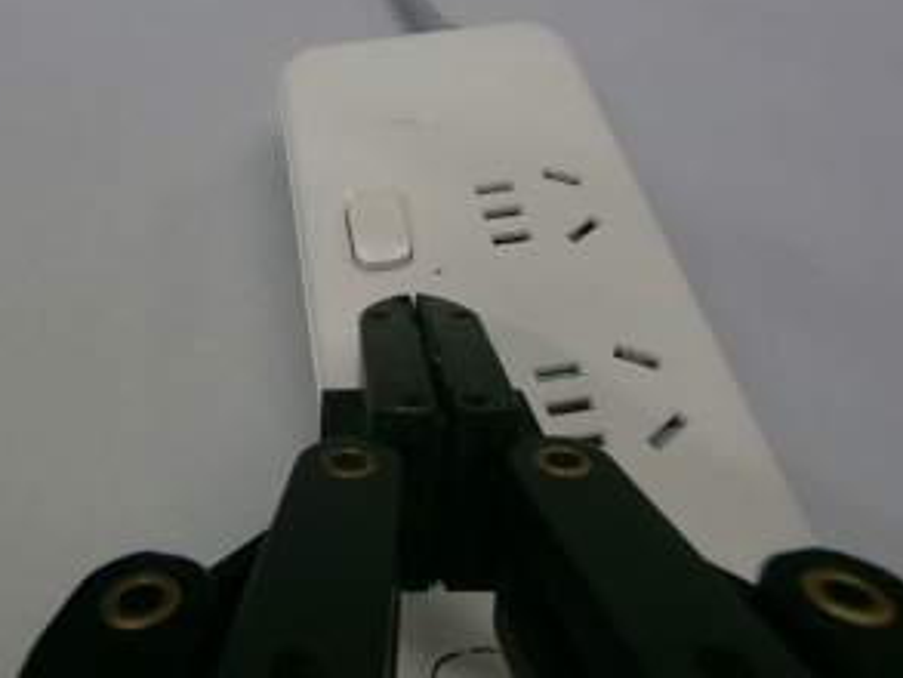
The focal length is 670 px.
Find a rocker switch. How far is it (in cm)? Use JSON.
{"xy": [380, 229], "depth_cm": 12.9}
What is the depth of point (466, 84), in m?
0.152
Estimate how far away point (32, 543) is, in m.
0.128
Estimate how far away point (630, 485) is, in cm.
6.5
